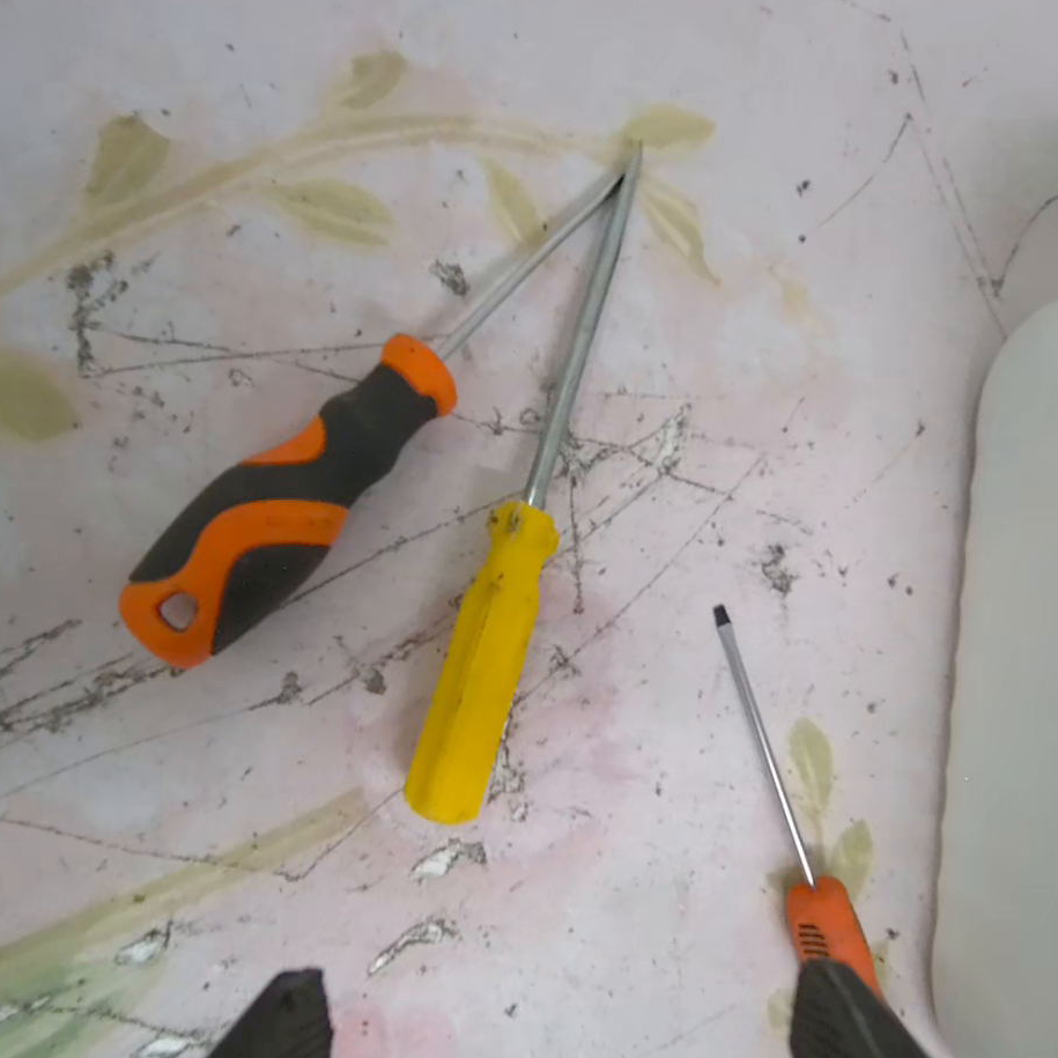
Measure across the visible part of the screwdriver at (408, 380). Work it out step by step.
Real size ≈ 15.1 cm
Edge pixels: (144, 644), (618, 171)
Size in pixels = √((618 - 144)² + (644 - 171)²) = 670 px
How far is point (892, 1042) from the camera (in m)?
0.08
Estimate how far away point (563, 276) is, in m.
0.20
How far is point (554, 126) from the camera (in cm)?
19.5
